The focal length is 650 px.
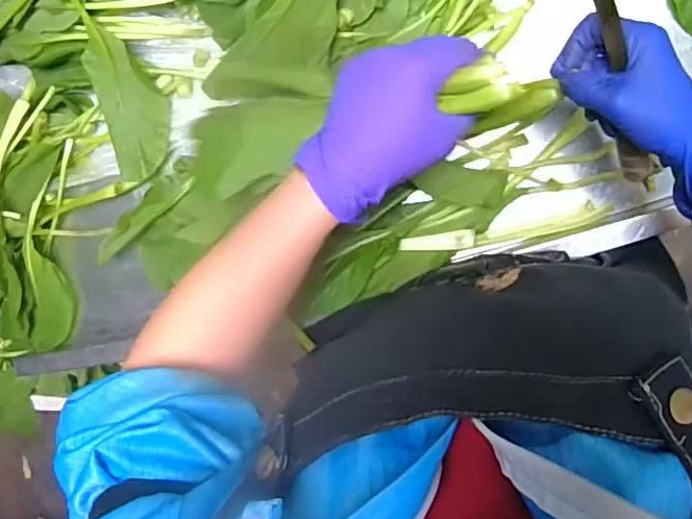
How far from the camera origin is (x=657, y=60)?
340mm

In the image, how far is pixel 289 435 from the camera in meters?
0.283

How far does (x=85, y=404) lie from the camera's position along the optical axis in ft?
1.068

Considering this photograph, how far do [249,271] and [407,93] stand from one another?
0.443 ft

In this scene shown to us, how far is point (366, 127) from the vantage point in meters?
0.356

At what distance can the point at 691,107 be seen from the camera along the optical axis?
341mm

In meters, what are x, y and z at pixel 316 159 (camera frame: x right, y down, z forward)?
(-0.017, -0.057, 0.361)

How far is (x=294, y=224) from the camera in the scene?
0.359 meters

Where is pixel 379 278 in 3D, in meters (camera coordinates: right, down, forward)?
(0.028, 0.016, 0.524)

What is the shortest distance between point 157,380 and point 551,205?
1.178 ft

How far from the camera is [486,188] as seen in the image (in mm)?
503

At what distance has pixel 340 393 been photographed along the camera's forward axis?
0.953 feet

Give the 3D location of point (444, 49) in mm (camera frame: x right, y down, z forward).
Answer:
(61, -123, 366)

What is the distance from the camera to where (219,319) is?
0.363 metres
